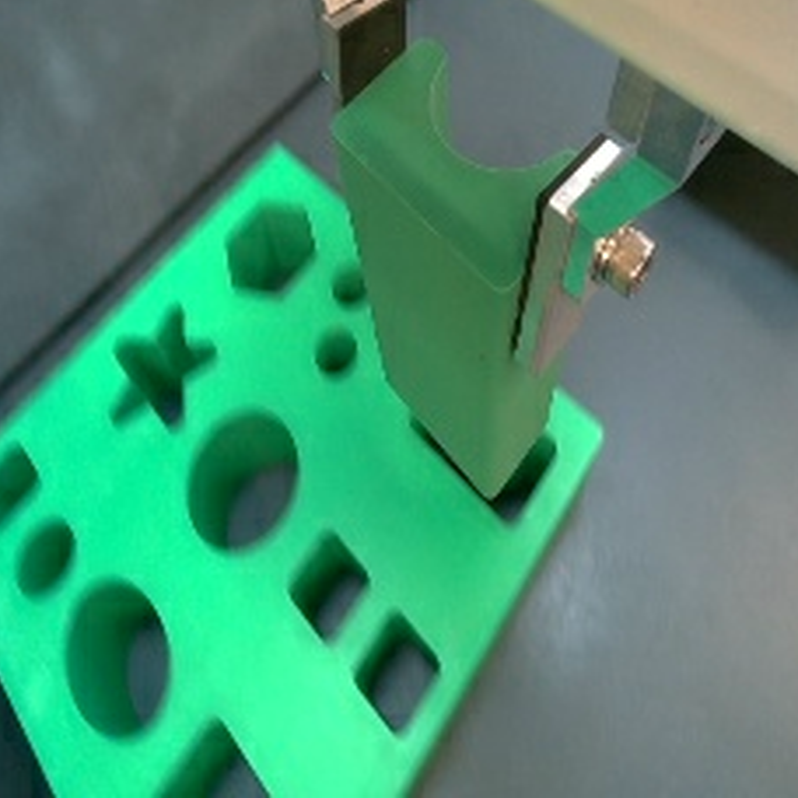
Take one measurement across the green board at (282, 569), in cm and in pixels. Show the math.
Physical span ≈ 23.4 cm
Edge pixels: (58, 373), (450, 716)
Span in the image = √((450 - 58)² + (716 - 373)²) = 521 px
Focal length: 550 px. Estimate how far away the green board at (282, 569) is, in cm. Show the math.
Depth = focal length · physical span / span in the image = 550 · 23.4 / 521 = 24.7 cm
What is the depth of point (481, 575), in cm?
23.0
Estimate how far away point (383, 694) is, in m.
0.258
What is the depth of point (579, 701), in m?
0.252
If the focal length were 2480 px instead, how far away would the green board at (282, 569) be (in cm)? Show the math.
Depth = focal length · physical span / span in the image = 2480 · 23.4 / 521 = 111.4 cm
